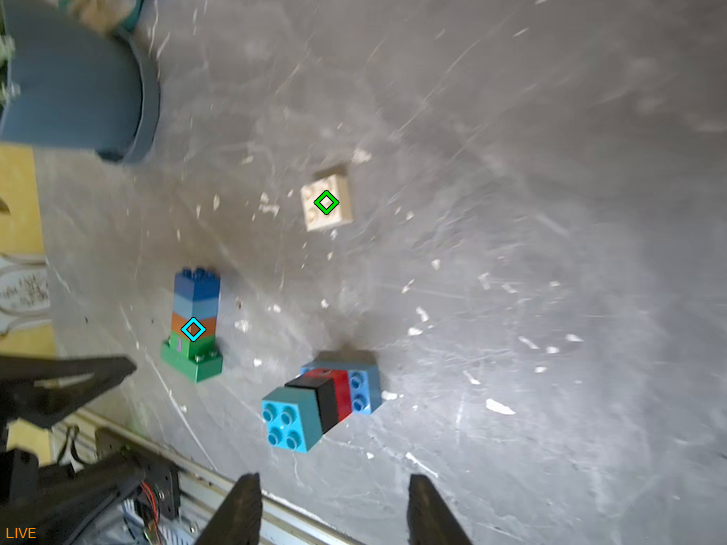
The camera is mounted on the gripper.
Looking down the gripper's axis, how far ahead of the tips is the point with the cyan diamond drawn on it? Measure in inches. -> 9.6
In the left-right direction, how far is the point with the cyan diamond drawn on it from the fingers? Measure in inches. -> 5.4 to the left
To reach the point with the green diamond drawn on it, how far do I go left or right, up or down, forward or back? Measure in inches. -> 0.1 to the left, 0.9 up and 8.1 forward
